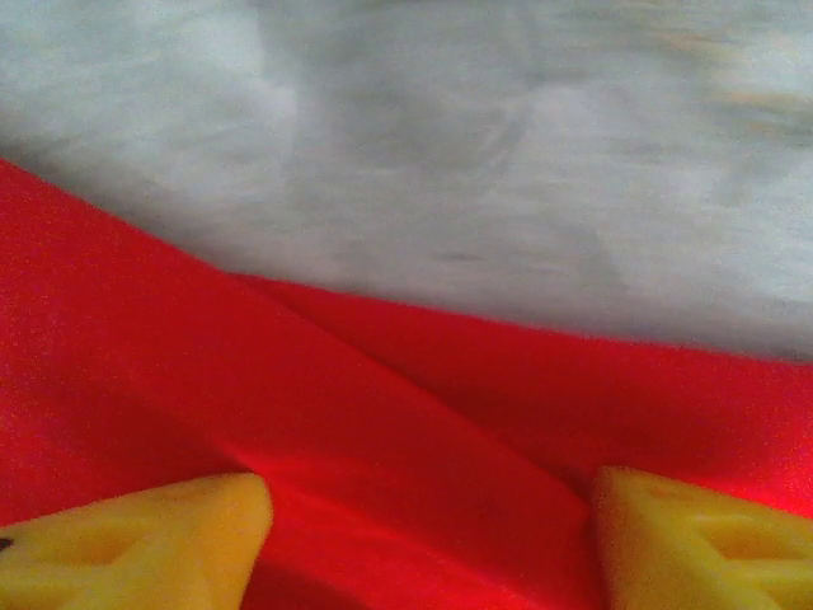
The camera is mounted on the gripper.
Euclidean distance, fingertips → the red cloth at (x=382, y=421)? 0.9 inches, roughly.
